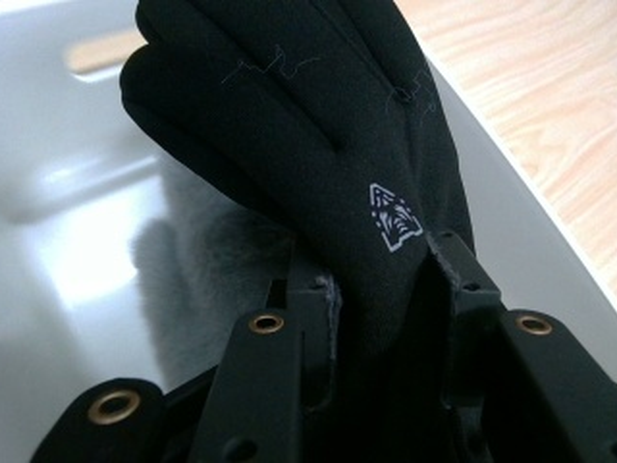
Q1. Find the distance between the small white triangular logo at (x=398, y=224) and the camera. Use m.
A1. 0.088 m

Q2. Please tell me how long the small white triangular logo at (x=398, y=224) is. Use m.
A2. 0.013 m

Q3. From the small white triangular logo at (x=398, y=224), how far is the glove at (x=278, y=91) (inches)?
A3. 1.5 in

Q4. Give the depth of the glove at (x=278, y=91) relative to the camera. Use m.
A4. 0.090 m

